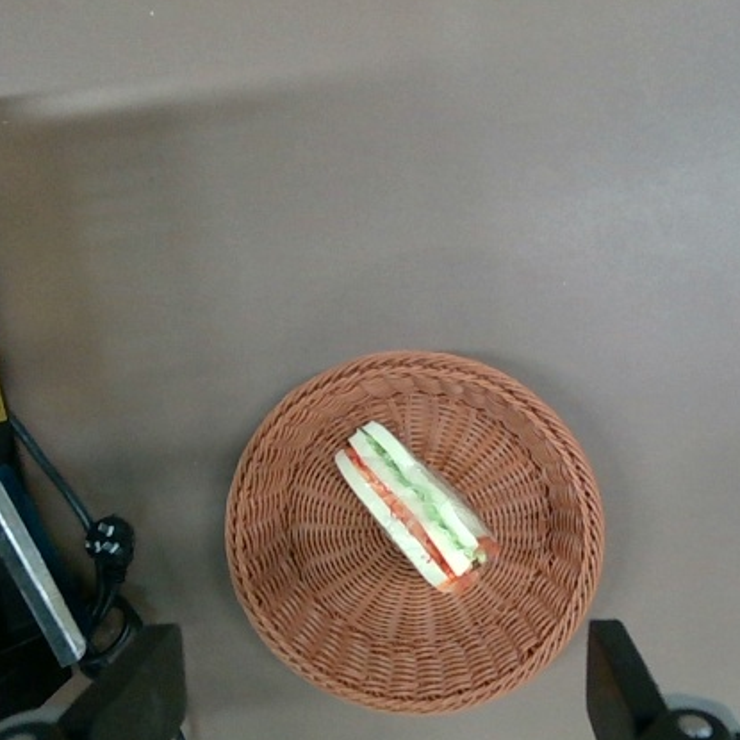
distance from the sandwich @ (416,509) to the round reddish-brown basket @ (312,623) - 16 centimeters
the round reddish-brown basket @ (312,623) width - 29 centimeters
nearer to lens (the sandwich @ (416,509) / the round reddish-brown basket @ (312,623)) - the sandwich
